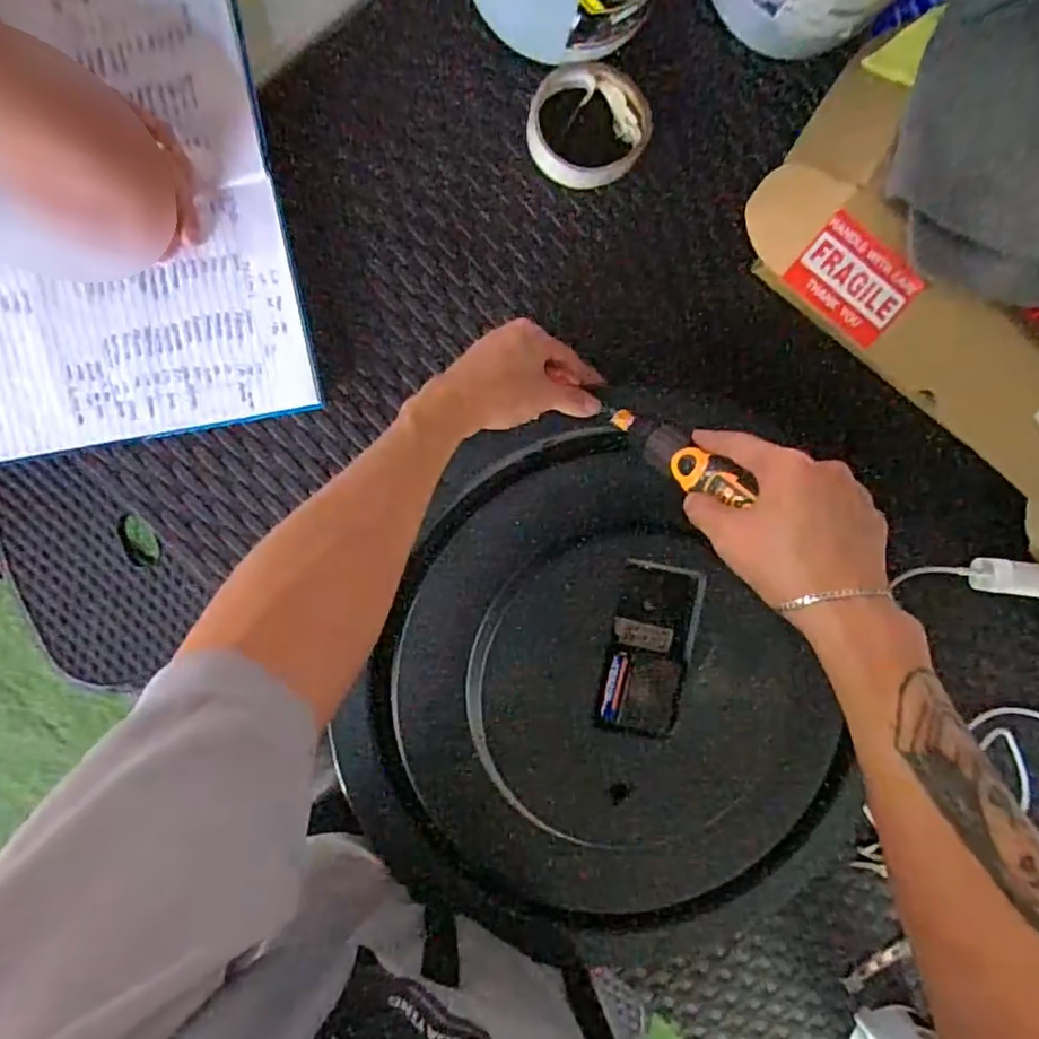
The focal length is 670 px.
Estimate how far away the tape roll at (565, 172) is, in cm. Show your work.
Edge pixels: (589, 62), (589, 190)
Actual span: about 9.8 cm
Span in the image = 190 - 62 = 128 px
Distance from the camera = focal length * actual span / span in the image = 670 * 9.8 / 128 = 51.3 cm
